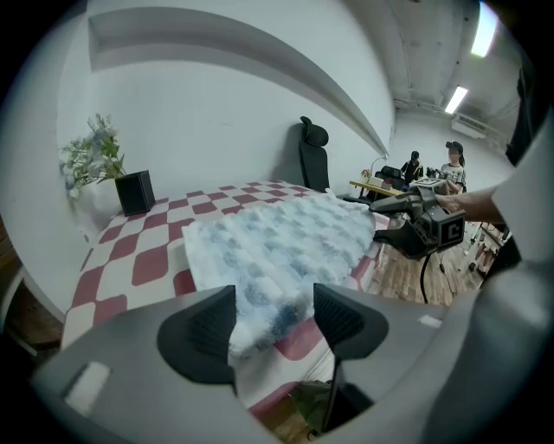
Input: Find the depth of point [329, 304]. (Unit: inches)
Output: Point [329, 304] sits about 2.8 in away.
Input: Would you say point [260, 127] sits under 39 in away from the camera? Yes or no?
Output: yes
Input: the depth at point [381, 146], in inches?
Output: Roughly 89.6 in.
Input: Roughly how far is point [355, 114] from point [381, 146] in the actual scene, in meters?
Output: ~2.016 m
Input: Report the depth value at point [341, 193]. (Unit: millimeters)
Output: Close to 1640 mm.
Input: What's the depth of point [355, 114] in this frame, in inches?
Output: Looks like 42.1 in.
